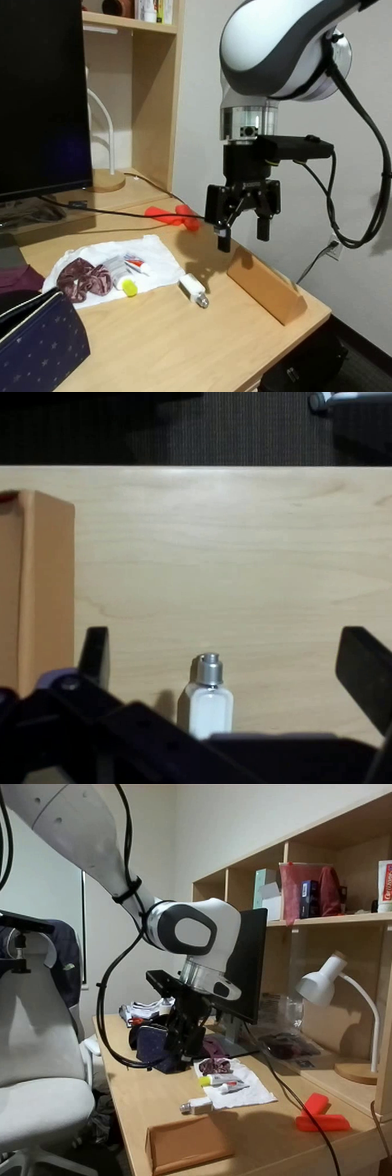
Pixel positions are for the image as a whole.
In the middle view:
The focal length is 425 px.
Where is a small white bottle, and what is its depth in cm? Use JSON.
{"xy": [210, 710], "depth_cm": 28.7}
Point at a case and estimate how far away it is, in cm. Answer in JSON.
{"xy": [47, 582], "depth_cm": 25.4}
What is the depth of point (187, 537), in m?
0.31
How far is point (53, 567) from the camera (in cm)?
26.3
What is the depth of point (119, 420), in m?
1.01
